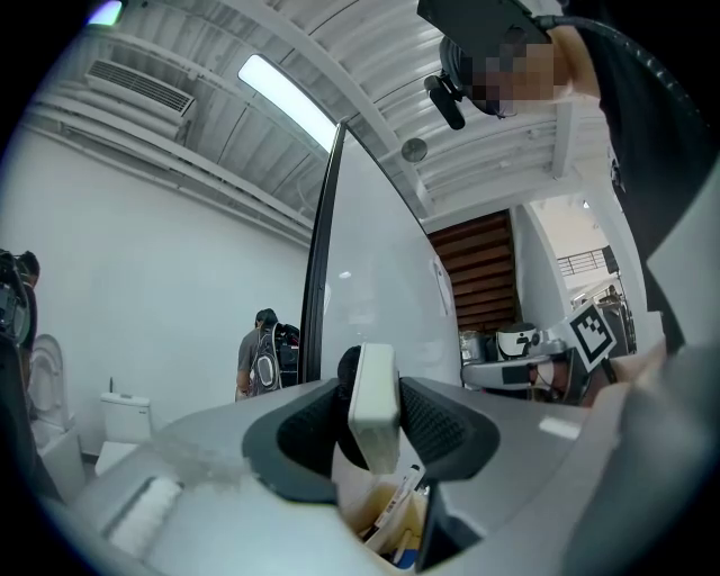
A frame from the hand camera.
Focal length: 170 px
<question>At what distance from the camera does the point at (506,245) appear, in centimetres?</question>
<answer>186.6</answer>
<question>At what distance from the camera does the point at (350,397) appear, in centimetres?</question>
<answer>8.5</answer>
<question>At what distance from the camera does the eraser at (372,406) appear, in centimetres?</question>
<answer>7.3</answer>
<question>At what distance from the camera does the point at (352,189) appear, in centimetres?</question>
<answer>28.3</answer>
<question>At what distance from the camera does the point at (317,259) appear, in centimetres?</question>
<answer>18.3</answer>
